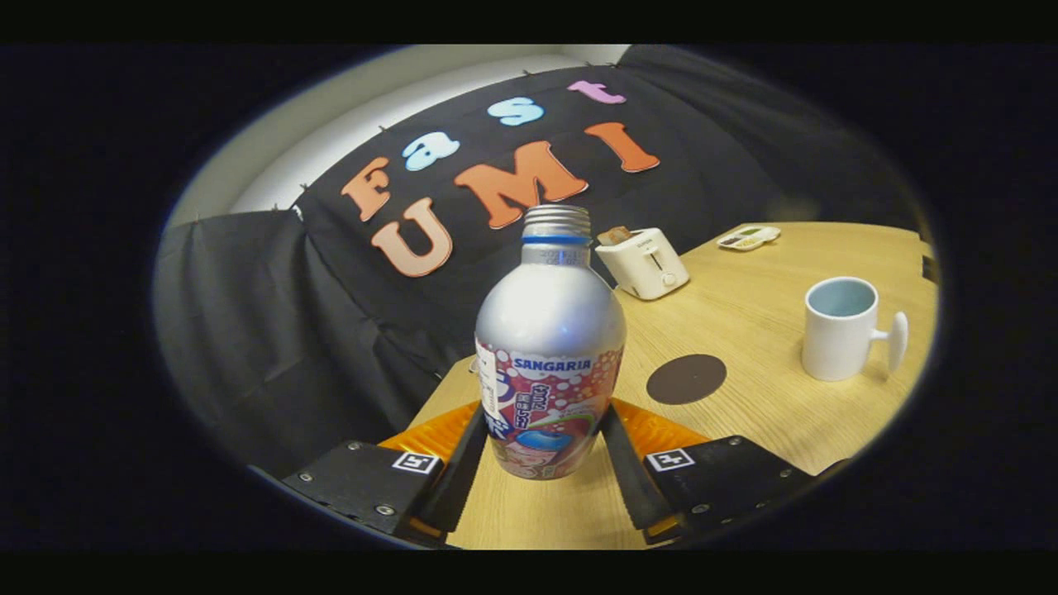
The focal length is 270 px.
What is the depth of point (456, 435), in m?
0.101
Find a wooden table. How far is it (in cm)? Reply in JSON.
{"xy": [744, 306], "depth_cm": 30.0}
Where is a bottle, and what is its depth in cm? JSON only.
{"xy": [550, 355], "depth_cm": 9.2}
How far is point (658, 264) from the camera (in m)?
0.495
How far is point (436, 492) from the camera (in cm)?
6.1
